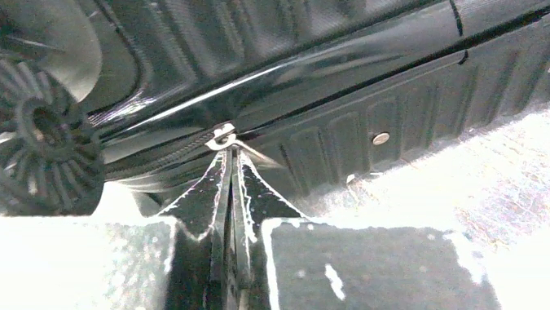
the caster wheel @ <2, 139> left-right offset = left by 2 inches
